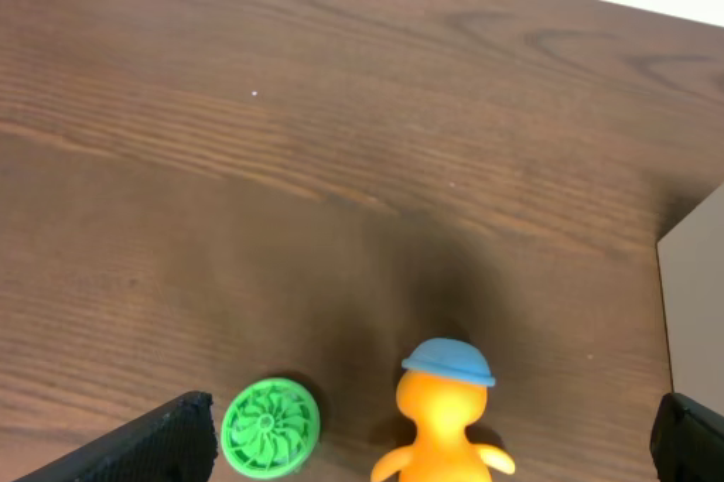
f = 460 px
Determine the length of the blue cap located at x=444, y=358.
Approximately 4.3 cm

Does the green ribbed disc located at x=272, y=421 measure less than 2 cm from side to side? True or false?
False

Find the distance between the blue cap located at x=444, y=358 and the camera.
Approximately 25.4 cm

